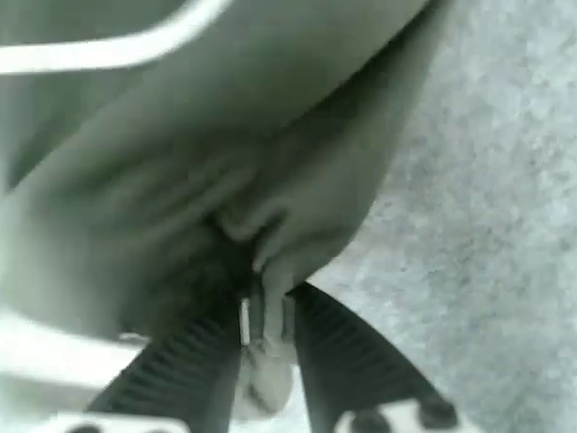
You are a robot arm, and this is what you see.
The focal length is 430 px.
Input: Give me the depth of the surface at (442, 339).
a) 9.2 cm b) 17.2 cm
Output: b
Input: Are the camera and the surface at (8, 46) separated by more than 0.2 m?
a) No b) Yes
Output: a
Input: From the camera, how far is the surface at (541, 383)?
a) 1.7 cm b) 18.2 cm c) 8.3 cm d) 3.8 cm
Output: b
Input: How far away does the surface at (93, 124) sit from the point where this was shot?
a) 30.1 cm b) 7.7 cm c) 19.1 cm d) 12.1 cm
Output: d
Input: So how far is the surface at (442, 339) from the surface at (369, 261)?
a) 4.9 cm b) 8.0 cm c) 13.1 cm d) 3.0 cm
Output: a
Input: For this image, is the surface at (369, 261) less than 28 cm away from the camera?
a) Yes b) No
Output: a
